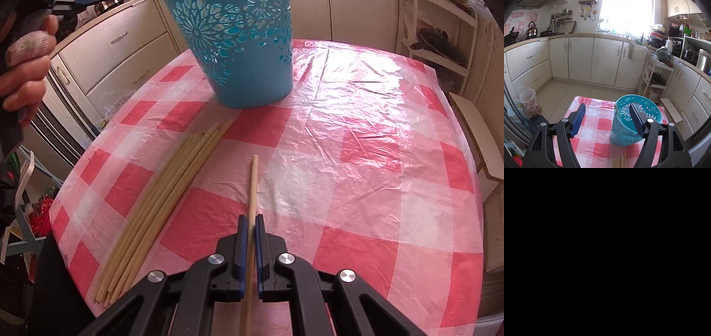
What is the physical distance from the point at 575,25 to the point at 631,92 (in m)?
1.651

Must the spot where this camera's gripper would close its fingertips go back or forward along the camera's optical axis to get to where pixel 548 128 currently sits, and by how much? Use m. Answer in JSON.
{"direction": "back", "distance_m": 0.073}

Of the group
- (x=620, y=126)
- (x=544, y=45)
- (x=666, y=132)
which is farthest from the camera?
(x=544, y=45)

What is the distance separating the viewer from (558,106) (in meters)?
0.803

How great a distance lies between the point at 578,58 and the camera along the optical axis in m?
1.027

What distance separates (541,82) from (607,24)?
1544 mm

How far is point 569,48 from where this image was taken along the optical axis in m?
0.947

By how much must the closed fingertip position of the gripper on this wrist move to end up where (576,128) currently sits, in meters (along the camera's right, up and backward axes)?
(-0.033, -0.014, 0.059)

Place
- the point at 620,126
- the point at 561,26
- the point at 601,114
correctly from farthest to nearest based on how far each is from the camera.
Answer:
1. the point at 561,26
2. the point at 601,114
3. the point at 620,126

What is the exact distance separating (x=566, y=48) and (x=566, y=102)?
2.407ft

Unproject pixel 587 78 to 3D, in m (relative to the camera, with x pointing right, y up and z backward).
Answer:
(-0.293, 0.081, -1.185)

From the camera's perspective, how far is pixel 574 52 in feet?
3.205

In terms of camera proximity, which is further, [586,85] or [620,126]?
[586,85]

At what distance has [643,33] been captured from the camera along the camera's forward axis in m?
1.104

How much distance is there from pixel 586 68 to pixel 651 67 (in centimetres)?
87.7

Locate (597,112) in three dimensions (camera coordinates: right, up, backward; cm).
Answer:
(-4.4, -12.6, -33.8)

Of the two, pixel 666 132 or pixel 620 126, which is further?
pixel 620 126

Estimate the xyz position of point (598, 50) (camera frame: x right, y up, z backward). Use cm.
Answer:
(-11.0, 43.5, -96.1)

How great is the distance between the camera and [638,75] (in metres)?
1.099

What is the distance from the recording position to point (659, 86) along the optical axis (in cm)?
88.4

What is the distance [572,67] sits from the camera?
1.093 meters

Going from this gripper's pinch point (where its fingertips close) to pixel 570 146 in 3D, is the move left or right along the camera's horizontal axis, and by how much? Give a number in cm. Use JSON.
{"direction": "left", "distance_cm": 2.8}

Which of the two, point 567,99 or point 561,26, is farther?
point 561,26

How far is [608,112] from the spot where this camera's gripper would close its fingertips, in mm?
238

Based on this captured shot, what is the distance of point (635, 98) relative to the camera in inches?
9.01

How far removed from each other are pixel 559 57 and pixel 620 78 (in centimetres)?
99.0

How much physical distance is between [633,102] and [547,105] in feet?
3.268
